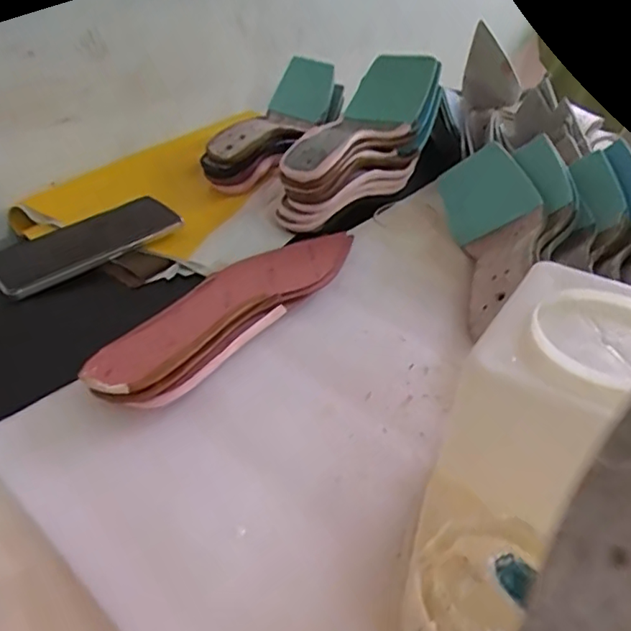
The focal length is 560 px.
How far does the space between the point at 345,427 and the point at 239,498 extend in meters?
0.079

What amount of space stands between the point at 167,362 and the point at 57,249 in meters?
0.268

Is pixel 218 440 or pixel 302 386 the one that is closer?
pixel 218 440

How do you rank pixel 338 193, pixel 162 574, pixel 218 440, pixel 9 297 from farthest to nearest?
pixel 338 193
pixel 9 297
pixel 218 440
pixel 162 574

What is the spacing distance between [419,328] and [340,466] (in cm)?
14.3

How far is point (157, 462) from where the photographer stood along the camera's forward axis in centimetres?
32.7

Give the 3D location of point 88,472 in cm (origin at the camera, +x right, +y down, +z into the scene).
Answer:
(-13.1, 9.1, 32.4)

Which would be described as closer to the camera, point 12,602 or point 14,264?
point 12,602

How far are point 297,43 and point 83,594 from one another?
30.99 inches

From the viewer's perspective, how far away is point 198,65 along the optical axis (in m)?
0.737

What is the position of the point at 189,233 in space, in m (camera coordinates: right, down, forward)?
(-0.122, -0.079, 0.541)

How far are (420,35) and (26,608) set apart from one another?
44.93 inches

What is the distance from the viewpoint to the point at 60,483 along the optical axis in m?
0.320

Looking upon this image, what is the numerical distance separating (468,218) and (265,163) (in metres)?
0.225

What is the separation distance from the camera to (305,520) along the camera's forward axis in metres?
0.314

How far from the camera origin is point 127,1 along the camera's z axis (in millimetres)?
498

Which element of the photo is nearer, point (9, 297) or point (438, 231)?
point (9, 297)

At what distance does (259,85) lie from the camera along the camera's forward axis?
821 millimetres

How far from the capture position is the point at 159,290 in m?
0.487

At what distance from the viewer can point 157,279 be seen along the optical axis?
485 millimetres

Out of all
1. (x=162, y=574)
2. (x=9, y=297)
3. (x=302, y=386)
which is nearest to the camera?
(x=162, y=574)

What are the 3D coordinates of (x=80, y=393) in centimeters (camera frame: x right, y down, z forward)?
(-14.4, 4.8, 34.3)

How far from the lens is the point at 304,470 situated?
13.07 inches
